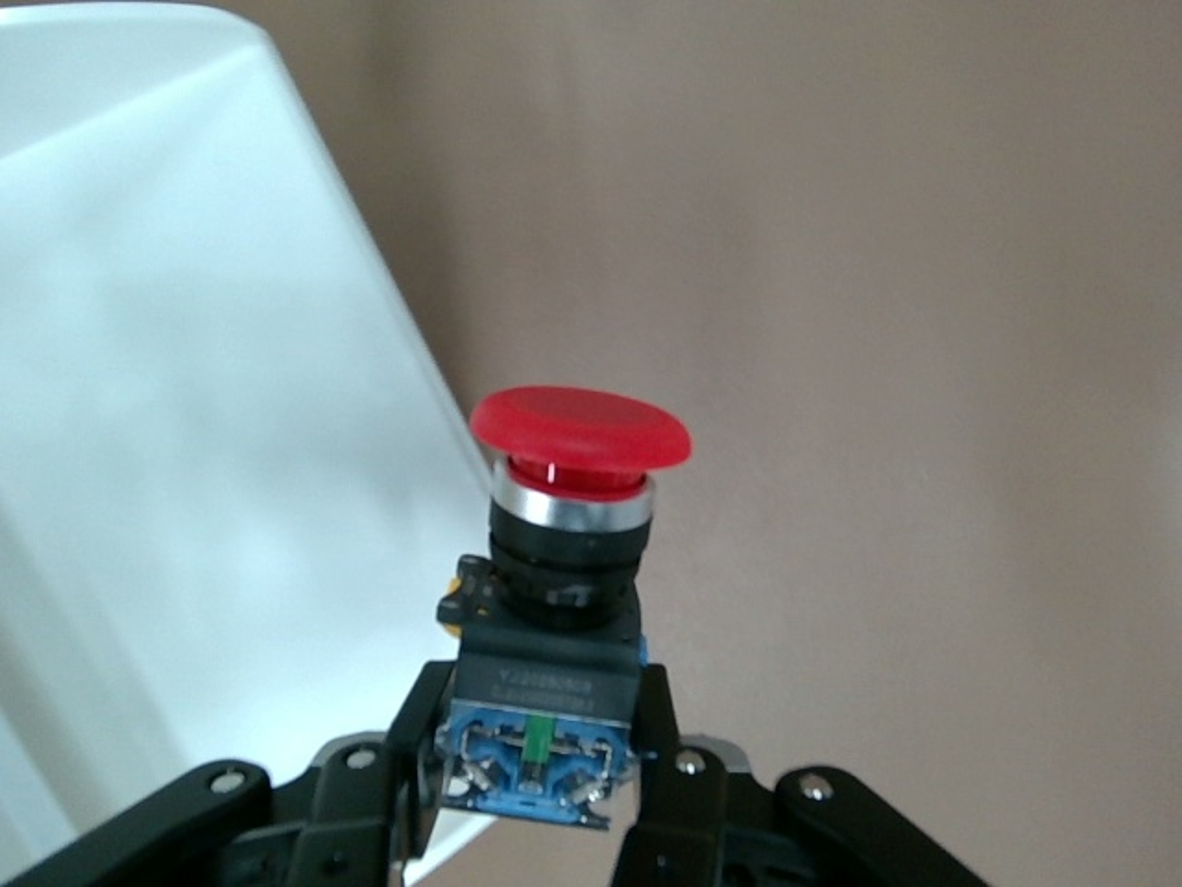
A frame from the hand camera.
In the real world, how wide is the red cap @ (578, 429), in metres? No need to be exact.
0.04 metres.
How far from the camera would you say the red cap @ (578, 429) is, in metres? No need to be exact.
0.12 metres.
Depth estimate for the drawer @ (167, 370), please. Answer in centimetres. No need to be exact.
27 centimetres.
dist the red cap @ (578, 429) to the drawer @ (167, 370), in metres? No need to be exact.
0.22 metres.
